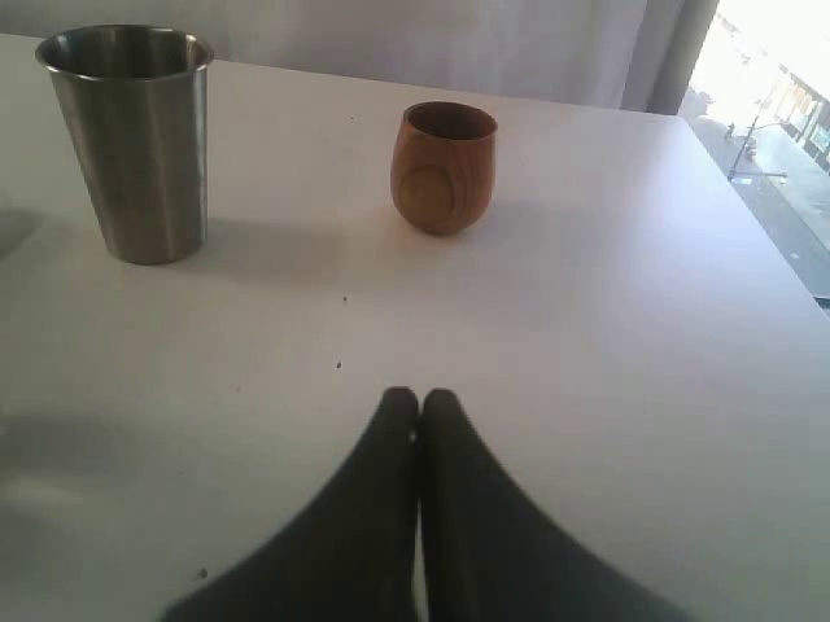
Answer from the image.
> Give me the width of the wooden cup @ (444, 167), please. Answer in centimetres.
Around 7.1 cm
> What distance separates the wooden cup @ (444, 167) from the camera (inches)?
Around 16.4 in
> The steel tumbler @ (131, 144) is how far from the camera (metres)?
Around 0.336 m
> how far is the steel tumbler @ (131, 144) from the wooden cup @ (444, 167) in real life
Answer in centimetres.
Around 18.5 cm
